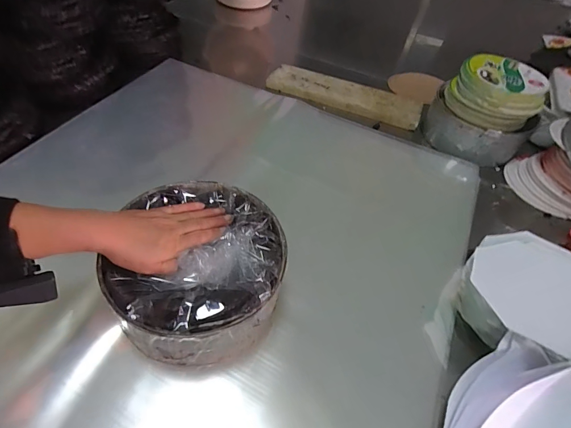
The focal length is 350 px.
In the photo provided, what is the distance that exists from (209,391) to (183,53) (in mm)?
758

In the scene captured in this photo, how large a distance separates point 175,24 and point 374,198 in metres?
0.602

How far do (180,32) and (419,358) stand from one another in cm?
81.4

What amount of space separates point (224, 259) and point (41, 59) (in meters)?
0.523

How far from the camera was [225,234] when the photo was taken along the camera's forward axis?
1.335 feet

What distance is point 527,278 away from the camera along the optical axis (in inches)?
17.76

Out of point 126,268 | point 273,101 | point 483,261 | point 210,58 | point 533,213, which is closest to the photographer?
point 126,268

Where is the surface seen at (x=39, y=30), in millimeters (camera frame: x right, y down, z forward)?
(-416, -309, 551)

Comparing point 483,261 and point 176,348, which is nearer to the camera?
point 176,348

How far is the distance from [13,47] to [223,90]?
41.2 centimetres

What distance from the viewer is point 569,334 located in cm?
40.9

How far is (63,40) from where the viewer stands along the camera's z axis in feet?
1.919

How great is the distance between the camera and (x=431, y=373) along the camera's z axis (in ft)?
1.400

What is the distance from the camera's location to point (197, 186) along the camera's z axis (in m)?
0.441

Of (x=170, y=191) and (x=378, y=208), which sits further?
(x=378, y=208)

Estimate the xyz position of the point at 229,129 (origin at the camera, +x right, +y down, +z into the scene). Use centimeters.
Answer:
(-13.7, -20.2, 82.2)

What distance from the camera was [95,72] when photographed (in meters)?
0.659

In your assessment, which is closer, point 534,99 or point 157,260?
point 157,260

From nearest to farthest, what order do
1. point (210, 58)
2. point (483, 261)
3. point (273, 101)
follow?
point (483, 261), point (273, 101), point (210, 58)

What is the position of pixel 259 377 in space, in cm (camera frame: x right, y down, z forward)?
(-3.1, 18.6, 39.6)

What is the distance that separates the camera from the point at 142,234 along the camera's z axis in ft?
1.125

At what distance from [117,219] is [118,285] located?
0.067 meters

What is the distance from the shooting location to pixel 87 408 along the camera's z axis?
1.152 ft
